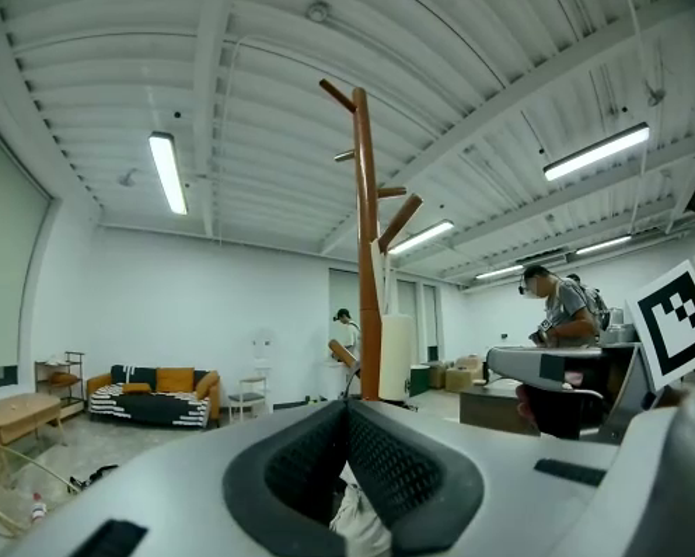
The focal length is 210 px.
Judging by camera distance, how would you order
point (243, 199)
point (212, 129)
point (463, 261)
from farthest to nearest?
point (463, 261), point (243, 199), point (212, 129)

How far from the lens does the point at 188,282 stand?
4.202 metres

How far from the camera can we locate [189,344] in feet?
12.791

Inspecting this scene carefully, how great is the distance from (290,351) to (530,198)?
21.171 feet

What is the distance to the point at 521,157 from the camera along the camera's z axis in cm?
259.1

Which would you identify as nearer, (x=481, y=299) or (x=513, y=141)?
(x=513, y=141)

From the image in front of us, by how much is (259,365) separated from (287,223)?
3347 mm

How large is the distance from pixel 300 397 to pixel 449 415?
11.474 feet

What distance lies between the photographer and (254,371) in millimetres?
4387

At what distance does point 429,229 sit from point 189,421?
5.785 meters

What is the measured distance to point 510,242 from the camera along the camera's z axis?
5.426 m

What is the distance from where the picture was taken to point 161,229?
12.620ft

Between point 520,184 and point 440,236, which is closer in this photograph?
point 520,184

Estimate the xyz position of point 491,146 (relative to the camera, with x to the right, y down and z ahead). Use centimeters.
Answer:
(207.3, -197.2, 251.8)

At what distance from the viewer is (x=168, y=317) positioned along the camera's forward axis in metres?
3.816

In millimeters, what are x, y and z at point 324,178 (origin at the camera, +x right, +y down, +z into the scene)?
(-382, -1668, 3393)

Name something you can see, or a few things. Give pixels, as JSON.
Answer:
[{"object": "rack", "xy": [365, 220]}]

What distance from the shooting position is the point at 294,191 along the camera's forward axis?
3666 millimetres
